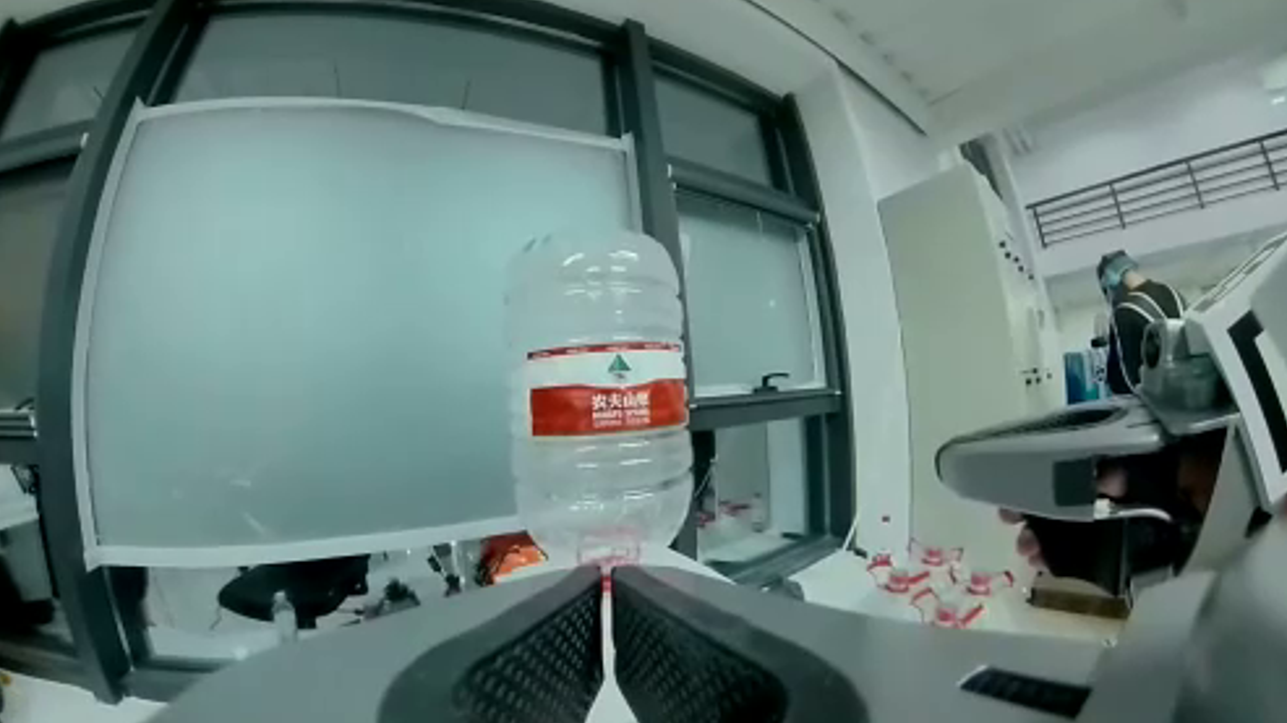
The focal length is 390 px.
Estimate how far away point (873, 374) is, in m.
1.397
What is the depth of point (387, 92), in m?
0.931
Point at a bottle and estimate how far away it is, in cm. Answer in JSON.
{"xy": [604, 460], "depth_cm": 42.1}
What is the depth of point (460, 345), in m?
0.952
